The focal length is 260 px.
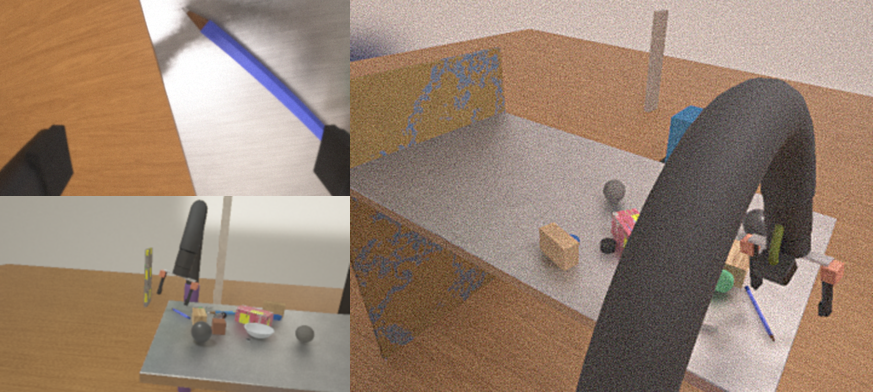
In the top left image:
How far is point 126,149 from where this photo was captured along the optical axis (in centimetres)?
112.9

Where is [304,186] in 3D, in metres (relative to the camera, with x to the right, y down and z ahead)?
(0.095, 0.064, 0.170)

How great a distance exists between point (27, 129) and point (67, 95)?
39.2cm

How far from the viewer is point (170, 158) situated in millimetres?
1090

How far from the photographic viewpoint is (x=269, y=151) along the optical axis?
165mm

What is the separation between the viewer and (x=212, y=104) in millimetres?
161

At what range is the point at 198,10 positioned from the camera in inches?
5.51

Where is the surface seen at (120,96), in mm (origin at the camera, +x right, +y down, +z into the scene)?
(-214, -5, 1024)

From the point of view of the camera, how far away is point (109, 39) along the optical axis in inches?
36.80

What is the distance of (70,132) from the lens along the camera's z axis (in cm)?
117.1

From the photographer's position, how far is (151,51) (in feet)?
3.012

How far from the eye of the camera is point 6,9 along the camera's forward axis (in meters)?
0.985

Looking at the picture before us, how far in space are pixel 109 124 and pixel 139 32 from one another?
1.376 ft

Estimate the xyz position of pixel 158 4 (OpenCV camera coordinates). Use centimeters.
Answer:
(-1.0, -5.3, 14.4)
